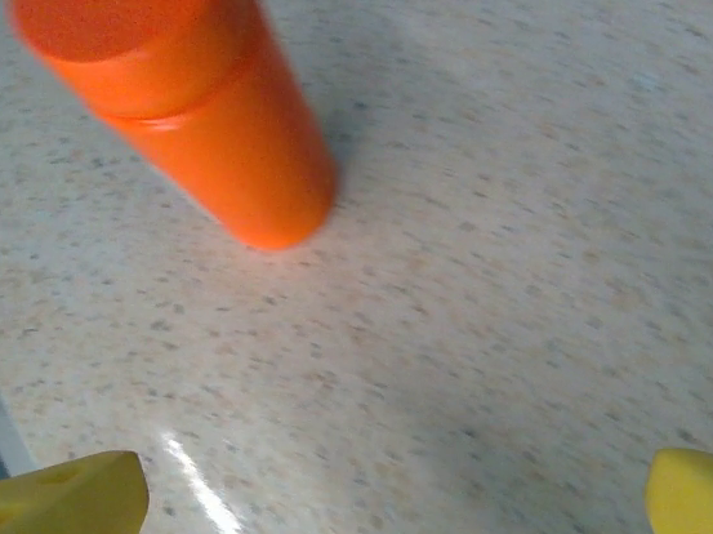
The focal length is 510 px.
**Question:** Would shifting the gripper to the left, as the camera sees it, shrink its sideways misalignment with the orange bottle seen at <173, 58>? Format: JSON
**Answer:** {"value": "yes"}

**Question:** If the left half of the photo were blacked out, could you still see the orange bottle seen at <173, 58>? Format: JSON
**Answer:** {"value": "no"}

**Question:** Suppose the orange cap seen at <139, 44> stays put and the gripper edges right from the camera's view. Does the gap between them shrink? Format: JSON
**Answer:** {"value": "no"}

